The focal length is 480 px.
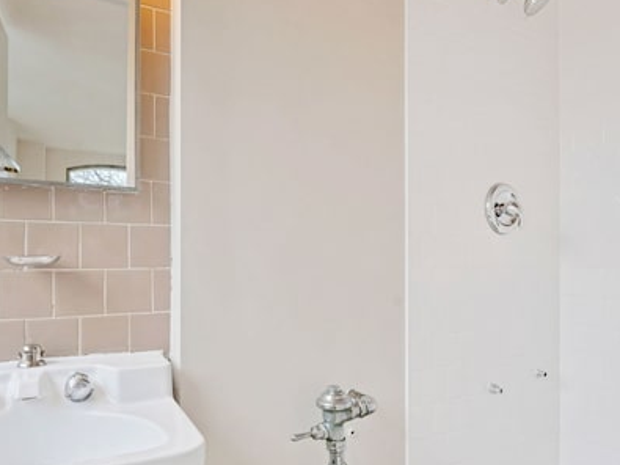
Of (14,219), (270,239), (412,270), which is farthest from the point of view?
(412,270)

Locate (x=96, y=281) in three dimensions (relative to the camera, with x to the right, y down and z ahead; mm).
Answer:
(-519, 122, 1142)

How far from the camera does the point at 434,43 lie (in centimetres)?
163

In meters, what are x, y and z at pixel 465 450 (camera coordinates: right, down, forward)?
(0.53, 0.74, 1.60)

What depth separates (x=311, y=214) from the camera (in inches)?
53.0

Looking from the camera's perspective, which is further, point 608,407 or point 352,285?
point 608,407

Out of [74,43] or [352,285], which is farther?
[352,285]

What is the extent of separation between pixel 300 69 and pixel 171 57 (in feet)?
1.13

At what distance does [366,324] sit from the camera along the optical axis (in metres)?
1.42

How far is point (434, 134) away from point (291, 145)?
545mm

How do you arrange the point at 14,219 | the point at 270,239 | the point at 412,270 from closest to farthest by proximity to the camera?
1. the point at 14,219
2. the point at 270,239
3. the point at 412,270

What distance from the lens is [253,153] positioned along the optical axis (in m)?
1.27

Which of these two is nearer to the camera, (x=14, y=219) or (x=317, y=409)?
(x=14, y=219)

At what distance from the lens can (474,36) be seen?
1.73m

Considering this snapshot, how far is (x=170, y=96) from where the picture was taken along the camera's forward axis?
1.25 m

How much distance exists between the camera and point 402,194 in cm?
152

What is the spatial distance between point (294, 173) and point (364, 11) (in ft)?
1.85

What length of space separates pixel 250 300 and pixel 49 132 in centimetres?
62

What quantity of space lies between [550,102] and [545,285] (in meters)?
0.71

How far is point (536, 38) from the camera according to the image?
190cm

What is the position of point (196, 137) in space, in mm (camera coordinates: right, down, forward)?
(-283, -234, 1197)

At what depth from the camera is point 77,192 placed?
1133mm

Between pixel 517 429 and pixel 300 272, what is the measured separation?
1083 mm
